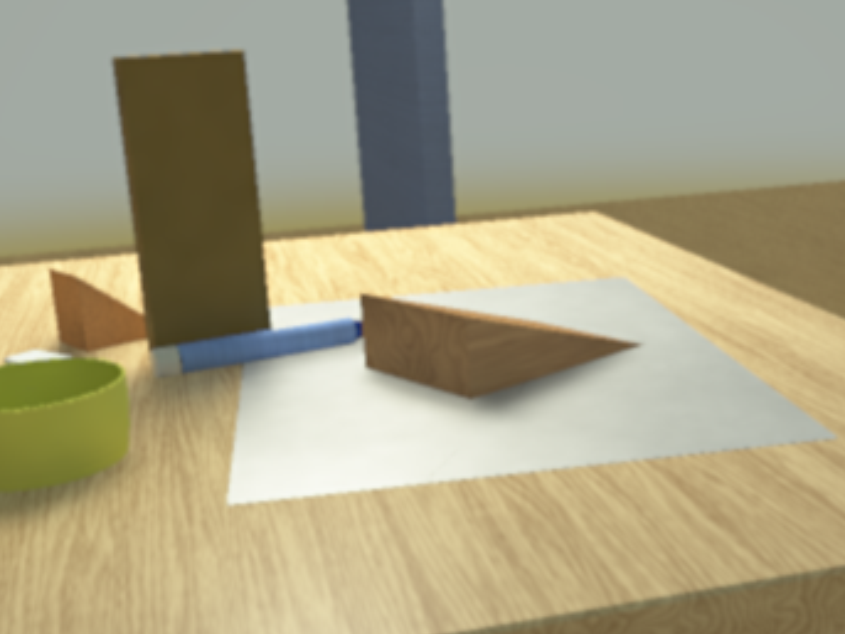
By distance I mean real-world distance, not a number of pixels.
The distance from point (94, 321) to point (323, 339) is 6.1 in.
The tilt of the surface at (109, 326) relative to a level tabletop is 90°.
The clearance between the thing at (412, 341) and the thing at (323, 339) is 1.7 in.
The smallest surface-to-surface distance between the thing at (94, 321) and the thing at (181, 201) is 2.2 in.
